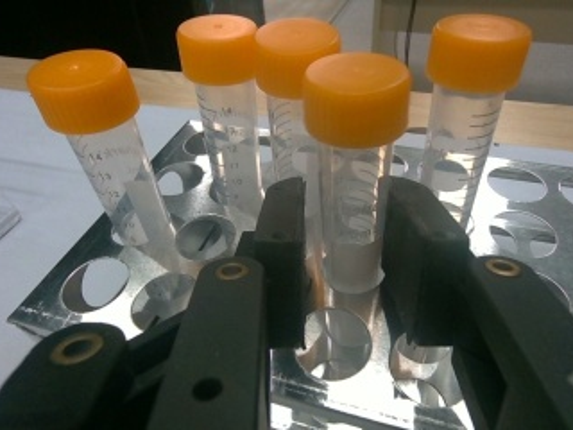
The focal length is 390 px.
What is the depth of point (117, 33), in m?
1.21
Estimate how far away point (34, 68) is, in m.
0.09
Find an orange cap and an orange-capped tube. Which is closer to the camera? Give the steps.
Orange cap: at (81, 85), depth ≈ 8.2 cm
Orange-capped tube: at (357, 83), depth ≈ 6.1 cm
Comparison: 6.1 < 8.2
Answer: orange-capped tube
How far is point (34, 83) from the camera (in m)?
0.08
